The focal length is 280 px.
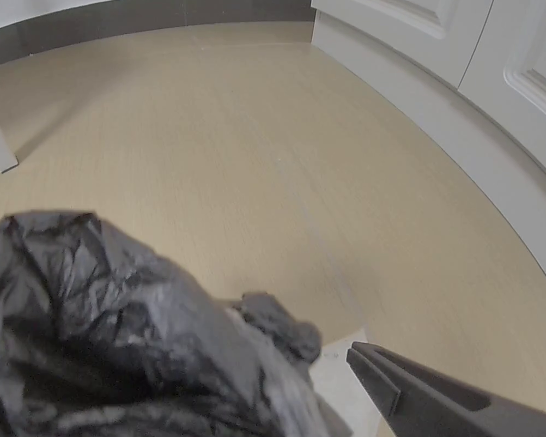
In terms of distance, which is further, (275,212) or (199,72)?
(199,72)

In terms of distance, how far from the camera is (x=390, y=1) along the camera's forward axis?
0.366 meters

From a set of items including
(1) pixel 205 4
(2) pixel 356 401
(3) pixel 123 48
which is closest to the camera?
(2) pixel 356 401

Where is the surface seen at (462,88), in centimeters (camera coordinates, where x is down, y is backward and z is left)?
(-16.0, -31.8, -25.0)

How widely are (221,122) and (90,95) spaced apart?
9.23 inches

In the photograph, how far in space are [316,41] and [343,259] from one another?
55.9 cm

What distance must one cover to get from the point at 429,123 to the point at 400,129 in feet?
0.153

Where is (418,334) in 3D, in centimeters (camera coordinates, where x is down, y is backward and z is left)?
(9.2, -21.3, -12.0)

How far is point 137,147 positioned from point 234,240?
172 mm

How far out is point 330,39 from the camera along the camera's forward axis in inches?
21.48

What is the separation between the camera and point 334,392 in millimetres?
177

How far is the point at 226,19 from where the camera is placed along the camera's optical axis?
66.4 cm

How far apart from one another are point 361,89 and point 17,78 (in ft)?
2.304

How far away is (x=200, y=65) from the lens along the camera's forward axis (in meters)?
0.466

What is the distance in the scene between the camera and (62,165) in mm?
264

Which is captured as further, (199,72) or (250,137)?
(199,72)

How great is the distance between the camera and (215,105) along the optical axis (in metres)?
0.377

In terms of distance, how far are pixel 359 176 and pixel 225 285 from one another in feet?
0.657

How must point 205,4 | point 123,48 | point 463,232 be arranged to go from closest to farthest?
point 463,232 < point 123,48 < point 205,4

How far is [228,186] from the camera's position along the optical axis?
0.925 feet

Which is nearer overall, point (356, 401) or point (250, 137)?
point (356, 401)

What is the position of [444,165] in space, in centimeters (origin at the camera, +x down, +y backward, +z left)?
(-6.9, -36.8, -23.9)

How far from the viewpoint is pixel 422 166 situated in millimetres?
357
